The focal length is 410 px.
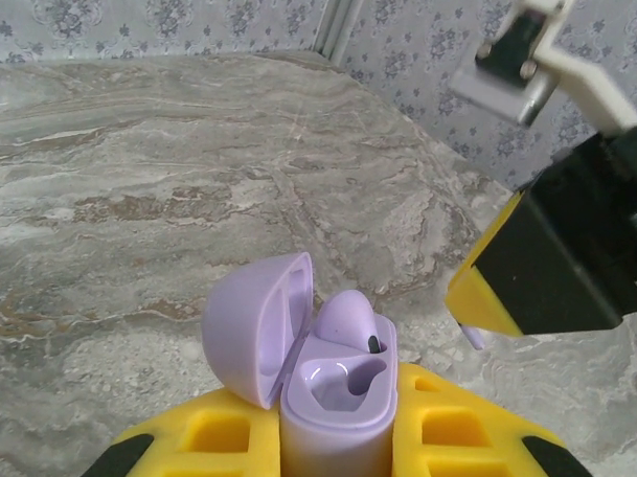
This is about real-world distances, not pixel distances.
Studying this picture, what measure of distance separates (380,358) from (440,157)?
0.529m

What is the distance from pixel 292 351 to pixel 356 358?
0.013 metres

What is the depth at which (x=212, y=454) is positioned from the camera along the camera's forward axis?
0.061 meters

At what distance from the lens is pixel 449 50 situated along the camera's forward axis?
61.7cm

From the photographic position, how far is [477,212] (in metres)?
0.495

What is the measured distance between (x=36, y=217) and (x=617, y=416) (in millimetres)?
475

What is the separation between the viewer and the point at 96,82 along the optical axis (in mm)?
409

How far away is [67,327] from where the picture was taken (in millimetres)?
233

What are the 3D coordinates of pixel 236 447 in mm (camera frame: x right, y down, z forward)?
(-14, 37, 73)

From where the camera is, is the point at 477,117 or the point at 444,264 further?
the point at 477,117

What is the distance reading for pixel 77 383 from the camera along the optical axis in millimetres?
215

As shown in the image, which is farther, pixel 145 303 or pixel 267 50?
pixel 267 50

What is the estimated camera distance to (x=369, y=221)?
405 mm

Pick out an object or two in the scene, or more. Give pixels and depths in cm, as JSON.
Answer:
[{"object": "open lilac case", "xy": [339, 401], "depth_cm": 7.8}, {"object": "seated earbud", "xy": [350, 323], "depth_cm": 8.7}]

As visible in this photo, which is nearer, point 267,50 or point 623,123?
point 623,123

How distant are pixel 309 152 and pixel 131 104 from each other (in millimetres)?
186

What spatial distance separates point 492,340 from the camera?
349 millimetres

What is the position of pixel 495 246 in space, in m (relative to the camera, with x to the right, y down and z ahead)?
(0.066, 0.003, 0.152)
